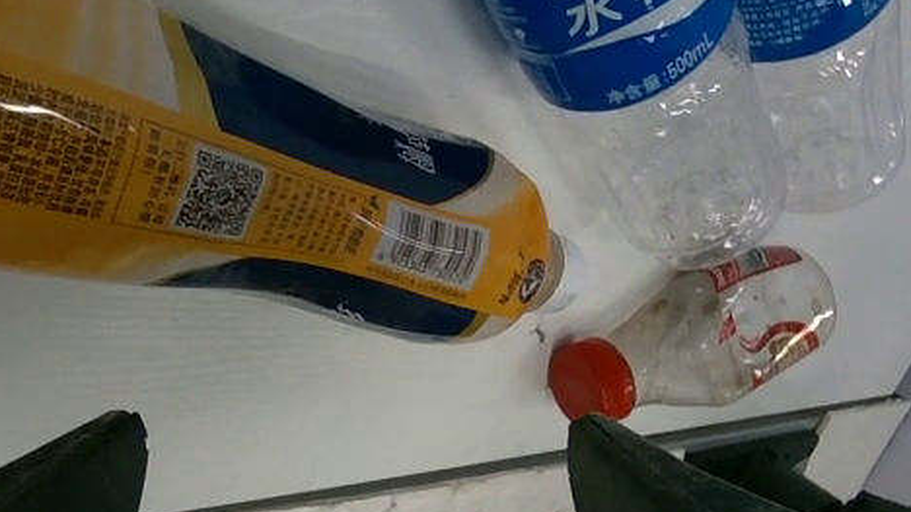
**Question:** Seen through the back of a slide of this image, which side holds the smaller crushed bottle @ <728, 326>, right or left?
**Answer:** left

**Question:** Suppose you stand behind the camera facing the same way. Which shoulder, right or left, is the smaller crushed bottle @ <728, 326> farther from?
**Answer:** left

